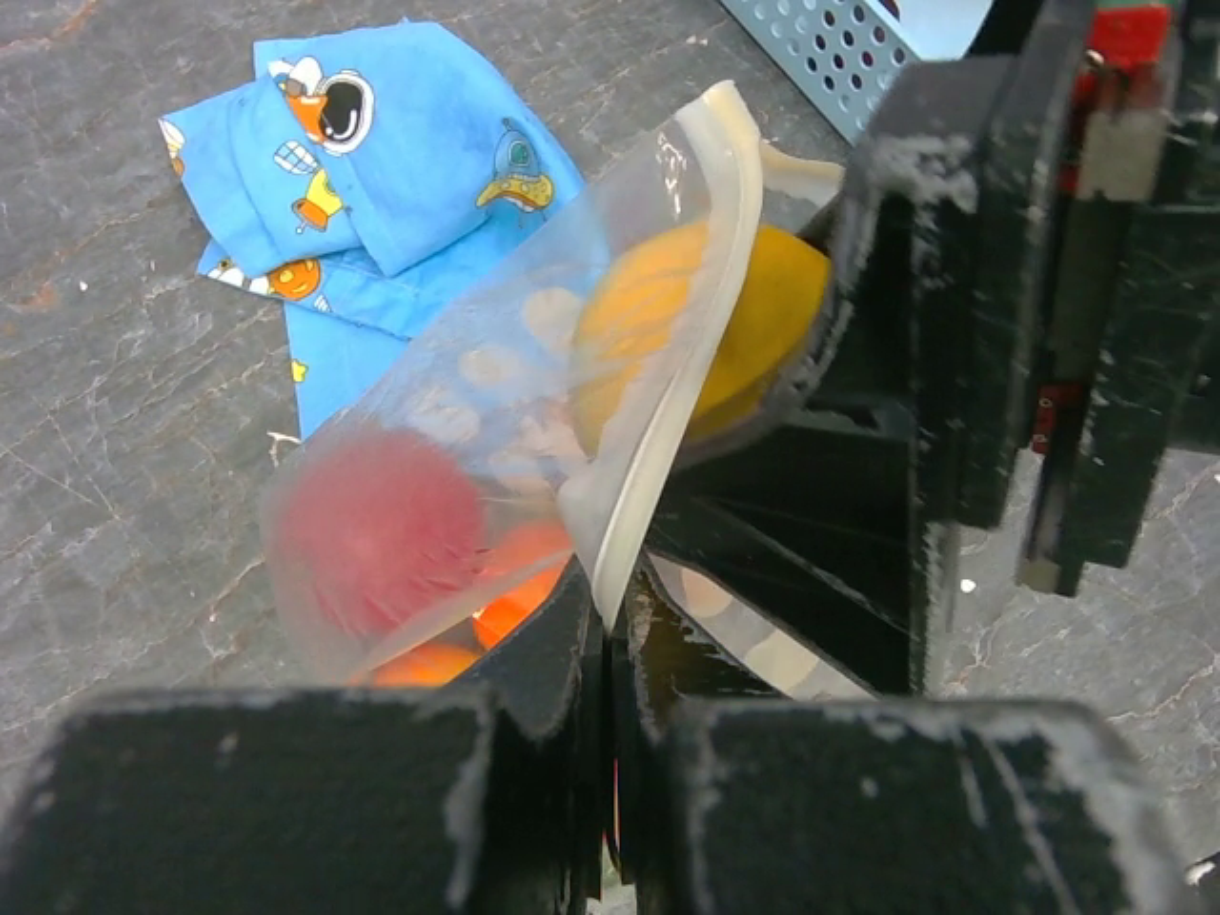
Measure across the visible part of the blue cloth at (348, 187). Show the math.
Actual size ≈ 16.5 cm
Endpoints: (230, 282), (495, 70)
Size in the image = √((495 - 230)² + (282 - 70)²) = 339 px
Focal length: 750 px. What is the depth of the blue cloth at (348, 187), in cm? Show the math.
Distance from the camera = focal length · actual size / size in the image = 750 · 16.5 / 339 = 36.5 cm
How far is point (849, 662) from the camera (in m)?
0.136
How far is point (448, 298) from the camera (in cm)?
37.0
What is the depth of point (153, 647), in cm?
32.0
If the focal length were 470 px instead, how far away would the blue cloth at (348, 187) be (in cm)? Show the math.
Distance from the camera = focal length · actual size / size in the image = 470 · 16.5 / 339 = 22.9 cm
